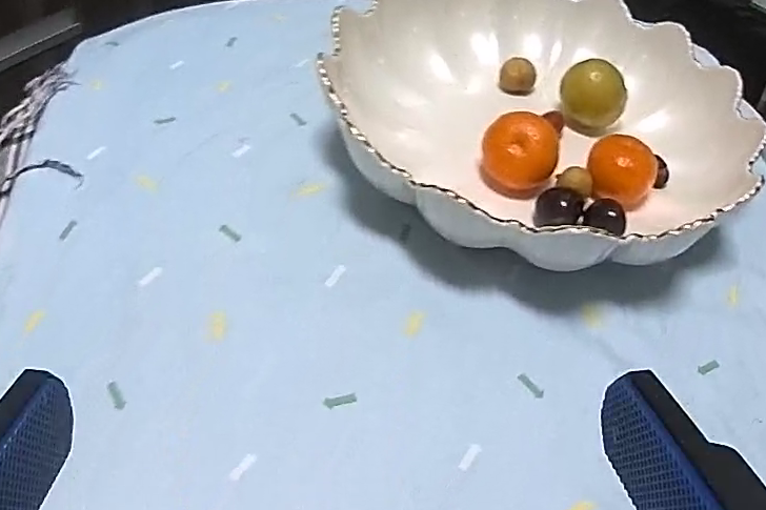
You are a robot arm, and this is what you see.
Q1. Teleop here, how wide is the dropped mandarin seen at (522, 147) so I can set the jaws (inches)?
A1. about 1.8 in

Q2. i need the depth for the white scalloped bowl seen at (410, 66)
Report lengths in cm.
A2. about 45.0 cm

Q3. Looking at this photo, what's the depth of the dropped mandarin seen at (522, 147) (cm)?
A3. about 35.8 cm

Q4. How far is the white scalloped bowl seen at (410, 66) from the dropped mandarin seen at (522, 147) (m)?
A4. about 0.124 m

